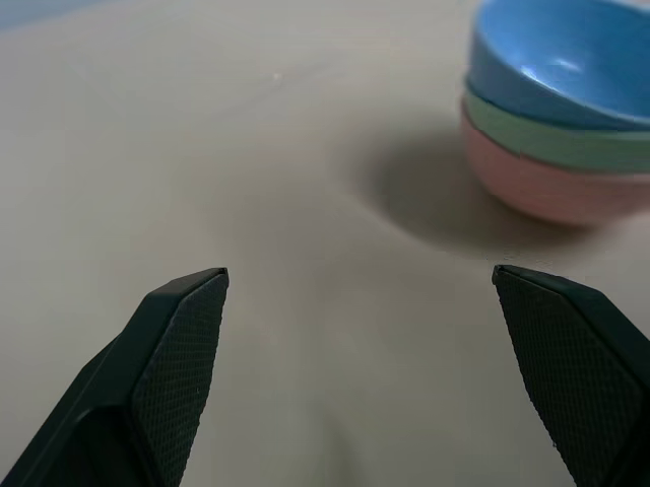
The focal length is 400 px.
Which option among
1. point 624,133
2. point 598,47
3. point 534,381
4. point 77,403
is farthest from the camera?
point 598,47

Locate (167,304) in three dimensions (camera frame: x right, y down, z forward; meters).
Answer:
(-0.028, 0.011, 0.072)

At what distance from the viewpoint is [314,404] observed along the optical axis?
0.539 feet

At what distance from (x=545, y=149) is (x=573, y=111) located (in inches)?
0.83

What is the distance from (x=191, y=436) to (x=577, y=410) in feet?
0.227

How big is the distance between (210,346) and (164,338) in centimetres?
2.3

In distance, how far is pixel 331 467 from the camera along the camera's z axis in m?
0.149

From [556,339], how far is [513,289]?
0.019 meters

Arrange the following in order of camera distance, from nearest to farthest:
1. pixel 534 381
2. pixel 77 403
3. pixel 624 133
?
1. pixel 77 403
2. pixel 534 381
3. pixel 624 133

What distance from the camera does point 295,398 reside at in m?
0.164

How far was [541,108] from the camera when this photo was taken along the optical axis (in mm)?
177

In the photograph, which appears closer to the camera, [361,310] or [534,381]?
[534,381]

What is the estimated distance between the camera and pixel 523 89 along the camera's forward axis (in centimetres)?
17.9

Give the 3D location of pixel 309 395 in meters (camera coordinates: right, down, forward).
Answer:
(-0.007, 0.062, 0.166)

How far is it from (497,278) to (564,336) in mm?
30

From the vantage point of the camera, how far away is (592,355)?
6.5 cm

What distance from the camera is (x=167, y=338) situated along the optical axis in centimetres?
6.6

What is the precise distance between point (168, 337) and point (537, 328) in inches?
2.81

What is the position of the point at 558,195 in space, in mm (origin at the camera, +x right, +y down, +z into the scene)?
(119, -26, 202)

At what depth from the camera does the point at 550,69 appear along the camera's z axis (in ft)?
0.787

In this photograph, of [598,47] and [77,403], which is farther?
[598,47]

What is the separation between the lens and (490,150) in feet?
0.698
